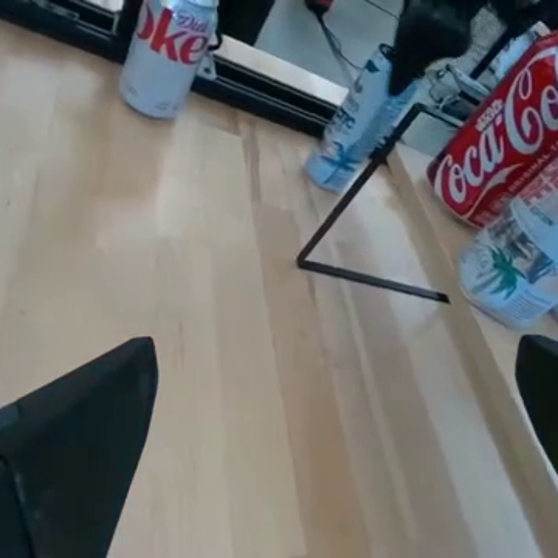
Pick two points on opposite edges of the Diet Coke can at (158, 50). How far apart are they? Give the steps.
Real size ≈ 6.3 cm
Edge pixels: (132, 42), (200, 63)
Size in the image = √((200 − 132)² + (63 − 42)²) = 71 px
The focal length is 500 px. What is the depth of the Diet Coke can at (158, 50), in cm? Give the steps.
Distance = focal length × real size / size in the image = 500 × 6.3 / 71 = 44.4 cm
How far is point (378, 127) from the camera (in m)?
0.522
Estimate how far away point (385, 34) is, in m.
4.383
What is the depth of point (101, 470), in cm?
8.2
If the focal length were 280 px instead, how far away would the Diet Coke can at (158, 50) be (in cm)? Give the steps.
Distance = focal length × real size / size in the image = 280 × 6.3 / 71 = 24.8 cm
